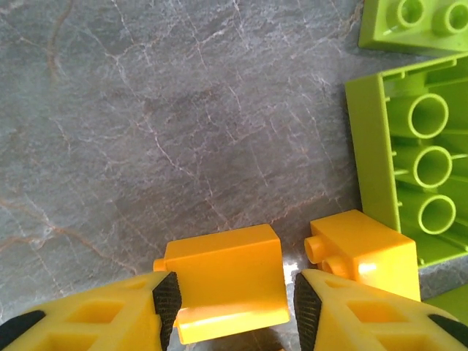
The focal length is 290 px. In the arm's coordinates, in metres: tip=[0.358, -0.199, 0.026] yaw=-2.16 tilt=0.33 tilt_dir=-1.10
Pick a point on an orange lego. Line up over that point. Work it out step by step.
Orange lego: pixel (352, 246)
Where the gripper would land: (233, 280)
Gap right in the picture ≈ 0.035 m
Gap up in the picture ≈ 0.014 m
Picture right, in the arm's axes = (cos(yaw), sin(yaw)) = (cos(-2.16), sin(-2.16)) = (-0.556, -0.831)
Picture up, in the arm's axes = (-sin(yaw), cos(yaw)) = (0.831, -0.556)
Move = gap right · picture right + gap up · picture up = 0.035 · (-0.556, -0.831) + 0.014 · (0.831, -0.556) = (-0.008, -0.037) m
New position = tip + move = (0.358, -0.199) + (-0.008, -0.037) = (0.350, -0.236) m
Distance to move = √((-0.008)² + (-0.037)²) = 0.038 m
Already lined up (within 0.02 m)? 0.038 ≥ 0.02, so no
